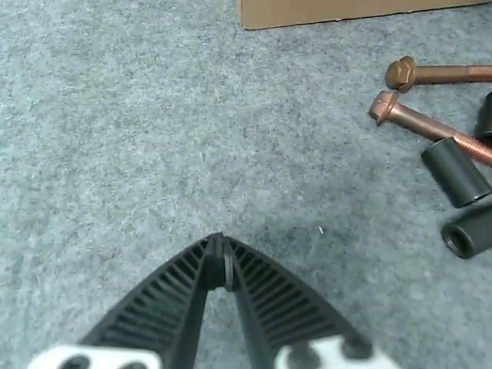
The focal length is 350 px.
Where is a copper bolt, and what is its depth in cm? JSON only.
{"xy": [385, 108], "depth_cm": 19.4}
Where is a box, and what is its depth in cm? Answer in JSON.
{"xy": [257, 13], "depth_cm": 22.9}
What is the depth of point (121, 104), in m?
0.21
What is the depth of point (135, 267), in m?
0.17
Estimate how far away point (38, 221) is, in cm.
18.1
